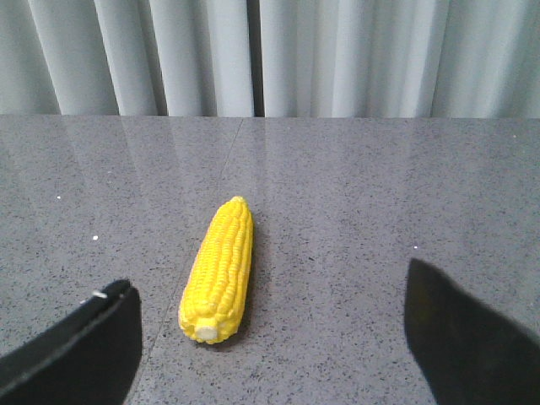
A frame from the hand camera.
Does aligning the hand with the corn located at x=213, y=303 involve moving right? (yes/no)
no
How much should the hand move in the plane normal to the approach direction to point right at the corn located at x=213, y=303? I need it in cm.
left: 4.4, then down: 11.1
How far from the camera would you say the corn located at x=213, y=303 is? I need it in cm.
30.3
